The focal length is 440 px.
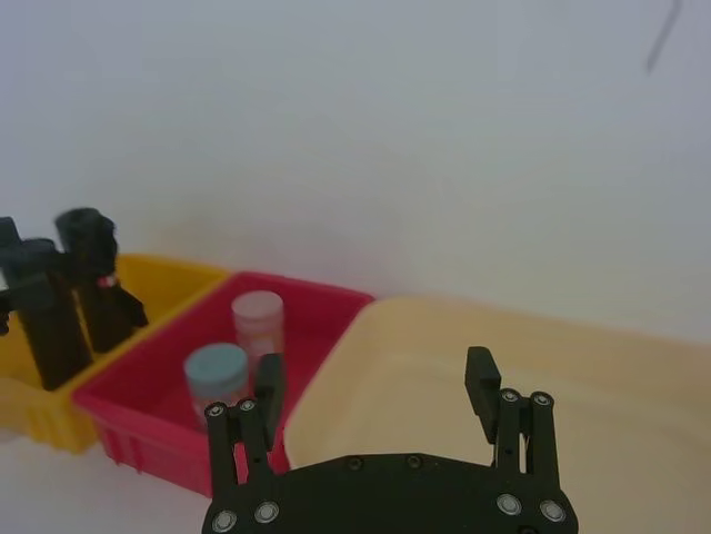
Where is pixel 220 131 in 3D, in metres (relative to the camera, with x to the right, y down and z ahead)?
(-0.152, -0.151, 0.485)

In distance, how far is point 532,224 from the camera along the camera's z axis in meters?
0.40

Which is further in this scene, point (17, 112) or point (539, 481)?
point (17, 112)

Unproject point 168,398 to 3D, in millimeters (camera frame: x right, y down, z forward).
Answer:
(-187, 130, 430)

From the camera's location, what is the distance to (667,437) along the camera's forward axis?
371 millimetres

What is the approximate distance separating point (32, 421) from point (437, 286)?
38.6 centimetres

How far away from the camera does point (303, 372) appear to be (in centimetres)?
47.0

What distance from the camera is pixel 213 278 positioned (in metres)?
0.54

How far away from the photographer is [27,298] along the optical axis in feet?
1.13

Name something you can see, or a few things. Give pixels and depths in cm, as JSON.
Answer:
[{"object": "garbage bag", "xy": [42, 322], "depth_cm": 37.1}]

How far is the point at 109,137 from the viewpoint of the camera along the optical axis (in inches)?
21.37

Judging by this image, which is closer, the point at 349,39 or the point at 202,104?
the point at 349,39

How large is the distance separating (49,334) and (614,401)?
0.52 meters

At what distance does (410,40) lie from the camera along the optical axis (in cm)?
37.7

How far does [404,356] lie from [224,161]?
0.30 m

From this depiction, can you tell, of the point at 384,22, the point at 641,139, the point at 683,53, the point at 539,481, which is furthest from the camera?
the point at 384,22

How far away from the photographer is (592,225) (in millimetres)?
382

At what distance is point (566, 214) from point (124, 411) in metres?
0.40
